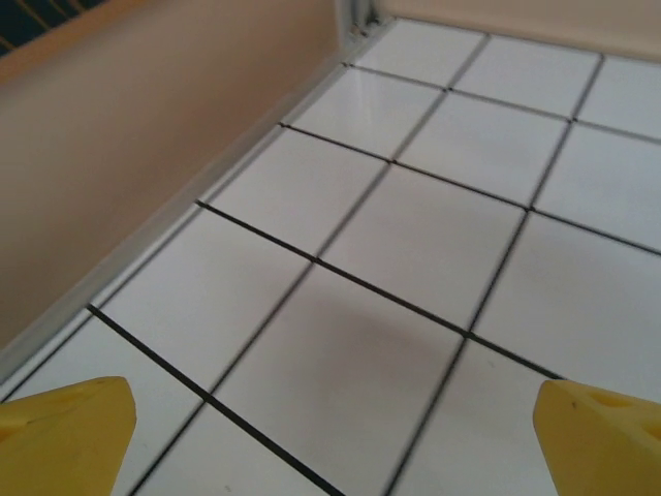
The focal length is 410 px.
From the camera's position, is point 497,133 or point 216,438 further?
point 497,133

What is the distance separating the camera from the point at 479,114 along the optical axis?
32.8cm

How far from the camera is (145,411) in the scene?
213 mm

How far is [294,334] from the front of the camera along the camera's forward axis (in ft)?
0.758

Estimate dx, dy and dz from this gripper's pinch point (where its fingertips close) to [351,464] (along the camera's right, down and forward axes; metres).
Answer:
(0.009, 0.064, 0.093)

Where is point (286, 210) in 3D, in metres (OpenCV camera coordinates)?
(-0.030, -0.028, 0.290)

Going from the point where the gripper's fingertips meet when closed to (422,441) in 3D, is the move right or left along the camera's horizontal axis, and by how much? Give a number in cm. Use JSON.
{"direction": "right", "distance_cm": 4.3}

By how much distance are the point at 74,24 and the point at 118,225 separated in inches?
5.42

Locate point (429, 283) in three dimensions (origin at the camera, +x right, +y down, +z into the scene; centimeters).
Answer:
(5.9, 1.9, 24.0)

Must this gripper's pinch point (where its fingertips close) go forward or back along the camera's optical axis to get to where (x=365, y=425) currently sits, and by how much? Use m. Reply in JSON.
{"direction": "forward", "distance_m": 0.103}

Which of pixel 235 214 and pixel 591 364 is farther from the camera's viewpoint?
pixel 235 214

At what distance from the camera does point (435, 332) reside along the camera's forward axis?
221 millimetres

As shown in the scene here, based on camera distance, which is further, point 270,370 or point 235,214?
point 235,214

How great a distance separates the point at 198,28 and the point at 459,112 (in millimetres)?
220

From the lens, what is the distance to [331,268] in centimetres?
25.6

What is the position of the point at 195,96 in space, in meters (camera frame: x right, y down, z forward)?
(-0.111, -0.128, 0.340)

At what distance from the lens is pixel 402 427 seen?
19.4 centimetres

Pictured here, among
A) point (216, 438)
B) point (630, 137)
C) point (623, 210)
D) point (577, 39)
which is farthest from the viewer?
point (577, 39)

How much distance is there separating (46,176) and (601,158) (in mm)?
380

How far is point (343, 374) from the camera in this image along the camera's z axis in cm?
21.3

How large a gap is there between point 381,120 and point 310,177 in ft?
0.274

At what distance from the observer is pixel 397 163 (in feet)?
1.006

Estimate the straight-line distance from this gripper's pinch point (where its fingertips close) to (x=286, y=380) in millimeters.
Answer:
128

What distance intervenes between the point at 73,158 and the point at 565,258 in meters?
0.325

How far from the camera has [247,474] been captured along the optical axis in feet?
0.622

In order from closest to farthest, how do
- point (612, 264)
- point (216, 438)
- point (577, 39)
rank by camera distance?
point (216, 438)
point (612, 264)
point (577, 39)

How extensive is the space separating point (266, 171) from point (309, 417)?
0.620ft
